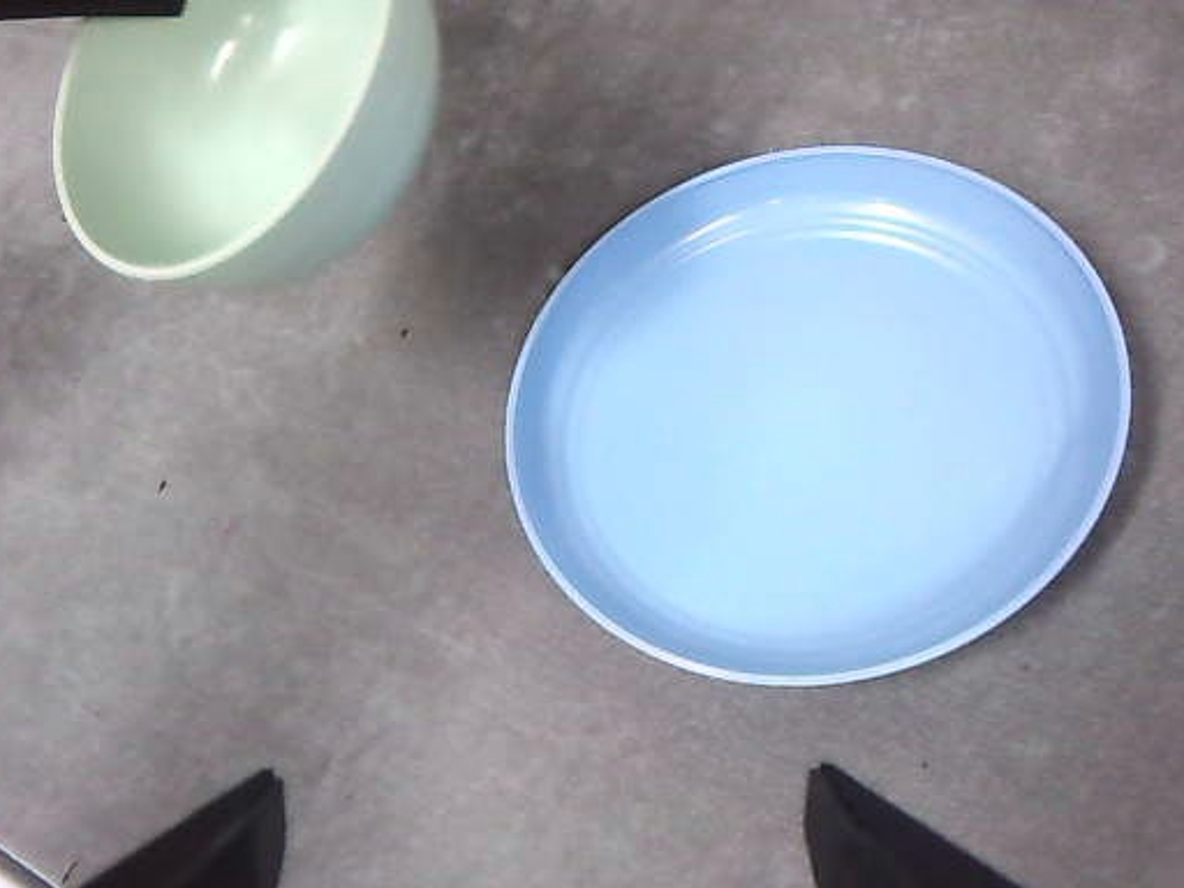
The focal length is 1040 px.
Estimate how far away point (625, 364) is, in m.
0.393
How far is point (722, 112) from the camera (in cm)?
43.4
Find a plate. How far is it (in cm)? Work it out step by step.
Position in the image: (819, 417)
Endpoints: (507, 461), (1130, 372)
Apparent size = sqrt((1130 - 507)^2 + (461 - 372)^2) = 629 px
Actual size: about 20.0 cm
Depth = focal length * actual size / apparent size = 1040 * 20.0 / 629 = 33.1 cm
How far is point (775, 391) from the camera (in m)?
0.373
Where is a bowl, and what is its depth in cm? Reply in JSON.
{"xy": [237, 139], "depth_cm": 36.0}
